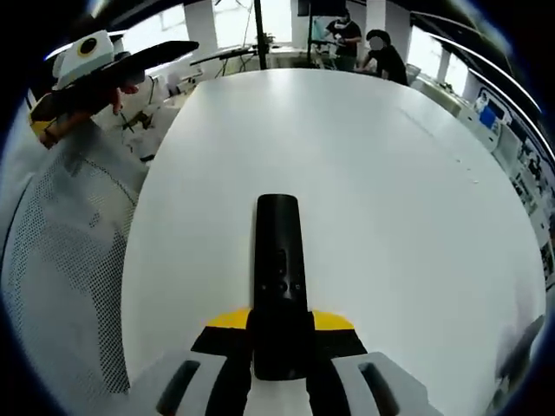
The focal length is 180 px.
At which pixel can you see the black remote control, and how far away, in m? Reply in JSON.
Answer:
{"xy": [278, 282], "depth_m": 0.115}

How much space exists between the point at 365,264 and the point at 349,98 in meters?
0.419

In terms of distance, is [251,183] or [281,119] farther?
[281,119]

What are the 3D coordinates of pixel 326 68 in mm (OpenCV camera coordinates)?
(548, -1763, 1508)

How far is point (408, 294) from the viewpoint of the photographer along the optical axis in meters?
0.123

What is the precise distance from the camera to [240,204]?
0.180 meters

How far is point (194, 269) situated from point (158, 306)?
5.2cm

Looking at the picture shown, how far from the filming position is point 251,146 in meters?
0.234

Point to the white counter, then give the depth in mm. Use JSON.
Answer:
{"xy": [390, 199], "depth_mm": 179}

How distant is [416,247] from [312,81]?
55.3cm

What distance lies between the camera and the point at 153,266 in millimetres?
144

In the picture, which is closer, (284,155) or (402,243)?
(402,243)

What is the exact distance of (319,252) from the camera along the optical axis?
15.0 centimetres

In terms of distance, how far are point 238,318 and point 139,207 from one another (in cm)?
19.6

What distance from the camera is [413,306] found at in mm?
116

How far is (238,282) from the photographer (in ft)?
0.451

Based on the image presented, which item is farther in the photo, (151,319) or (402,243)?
(402,243)

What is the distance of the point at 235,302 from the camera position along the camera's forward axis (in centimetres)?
12.9

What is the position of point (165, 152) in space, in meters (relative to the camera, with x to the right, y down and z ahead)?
(-0.190, -0.116, 0.247)
